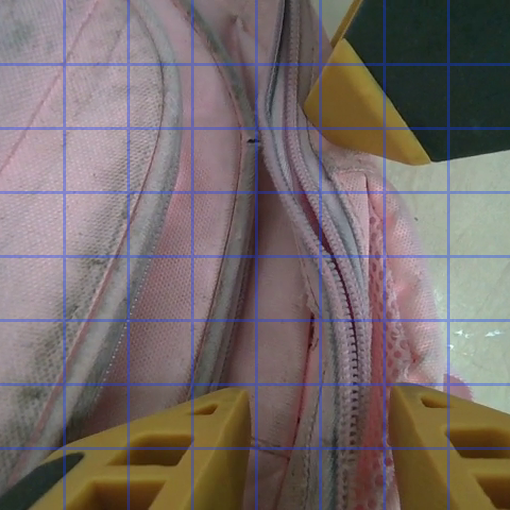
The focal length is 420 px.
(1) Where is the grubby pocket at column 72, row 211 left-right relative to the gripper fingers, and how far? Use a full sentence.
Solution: I need to move sideways to line up with the grubby pocket at column 72, row 211, and the move is 53 millimetres left.
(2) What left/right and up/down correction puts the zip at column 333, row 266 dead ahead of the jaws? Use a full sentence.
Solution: The planar move that aligns the end effector with the zip at column 333, row 266 is 4 millimetres right and 24 millimetres up.
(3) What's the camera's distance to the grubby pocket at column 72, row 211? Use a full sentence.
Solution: The camera's distance to the grubby pocket at column 72, row 211 comes out to 89 millimetres.
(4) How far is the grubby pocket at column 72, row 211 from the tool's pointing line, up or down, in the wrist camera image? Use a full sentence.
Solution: Aligning the fingers with the grubby pocket at column 72, row 211, as seen in the wrist camera, takes a vertical move of 41 millimetres up.
